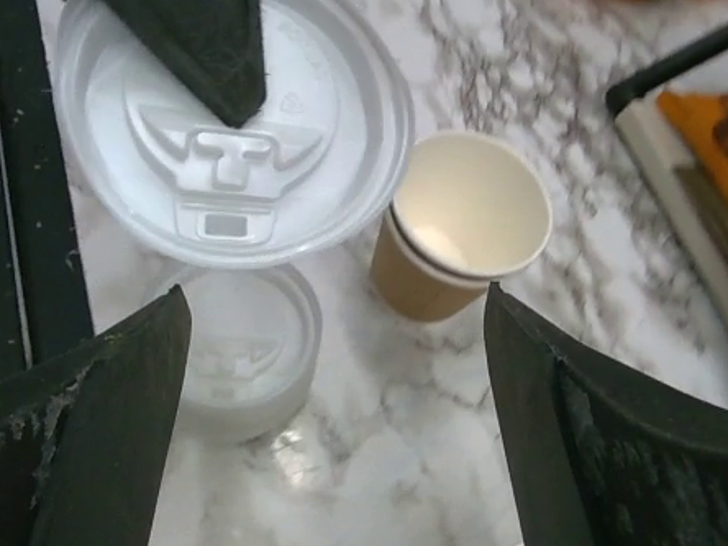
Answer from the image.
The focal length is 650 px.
**To drag the lid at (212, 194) away from the centre of the photo, which way should it be pulled, left or right?**
left

**Suppose the picture is shown in a mirror. Does the lid then appear on the left?**
no

